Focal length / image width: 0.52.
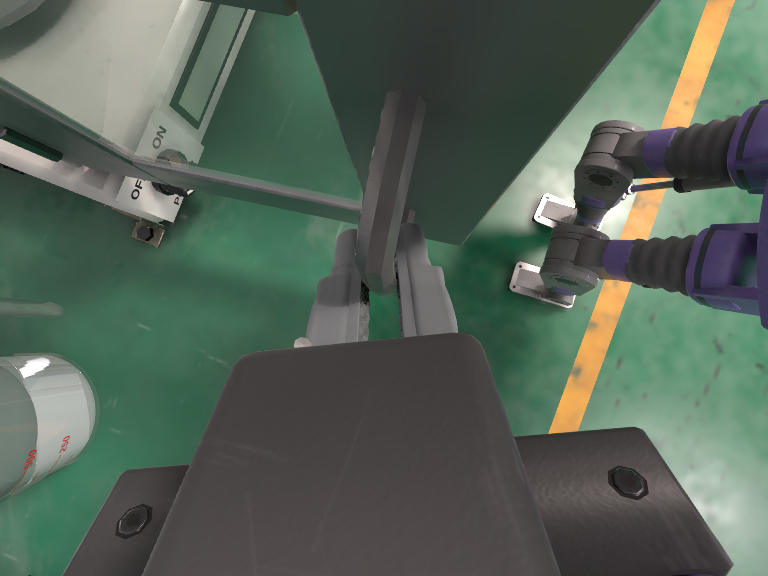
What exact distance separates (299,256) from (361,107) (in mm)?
255

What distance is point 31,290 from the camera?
0.358 metres

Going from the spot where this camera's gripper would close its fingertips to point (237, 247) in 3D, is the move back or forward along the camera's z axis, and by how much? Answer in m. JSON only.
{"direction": "forward", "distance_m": 0.183}

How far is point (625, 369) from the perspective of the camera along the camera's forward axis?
1116 mm

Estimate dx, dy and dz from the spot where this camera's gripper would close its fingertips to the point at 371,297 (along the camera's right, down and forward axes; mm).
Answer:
(-34, 44, 997)

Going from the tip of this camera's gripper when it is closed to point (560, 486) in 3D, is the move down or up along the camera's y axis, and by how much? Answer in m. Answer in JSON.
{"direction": "down", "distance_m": 0.044}

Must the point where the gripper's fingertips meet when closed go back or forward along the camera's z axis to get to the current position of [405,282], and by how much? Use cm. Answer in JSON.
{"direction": "back", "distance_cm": 4.3}

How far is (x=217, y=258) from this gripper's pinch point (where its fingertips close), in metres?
0.231

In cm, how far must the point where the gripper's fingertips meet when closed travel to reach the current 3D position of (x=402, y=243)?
2.2

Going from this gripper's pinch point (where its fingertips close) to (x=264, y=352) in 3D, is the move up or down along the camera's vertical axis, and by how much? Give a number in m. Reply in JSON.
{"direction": "down", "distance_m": 0.025}

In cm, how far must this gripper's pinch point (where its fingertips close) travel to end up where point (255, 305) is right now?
21.1

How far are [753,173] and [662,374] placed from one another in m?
0.721

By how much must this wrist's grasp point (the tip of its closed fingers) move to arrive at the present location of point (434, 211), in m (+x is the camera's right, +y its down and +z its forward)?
(0.024, -0.017, 0.017)

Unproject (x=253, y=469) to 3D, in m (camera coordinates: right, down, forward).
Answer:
(-0.012, 0.016, 0.037)

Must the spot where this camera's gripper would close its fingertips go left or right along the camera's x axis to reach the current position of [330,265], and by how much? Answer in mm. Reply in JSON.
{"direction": "left", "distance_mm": 44}

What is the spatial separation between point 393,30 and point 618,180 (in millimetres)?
794

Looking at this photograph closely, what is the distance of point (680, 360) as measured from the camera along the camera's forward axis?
111.0cm

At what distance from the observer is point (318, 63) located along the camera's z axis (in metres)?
0.087

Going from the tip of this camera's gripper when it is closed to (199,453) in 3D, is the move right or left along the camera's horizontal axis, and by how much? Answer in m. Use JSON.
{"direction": "left", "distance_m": 0.017}

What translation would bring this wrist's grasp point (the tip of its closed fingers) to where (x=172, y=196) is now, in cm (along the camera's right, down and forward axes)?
(-16.7, -5.5, 16.0)
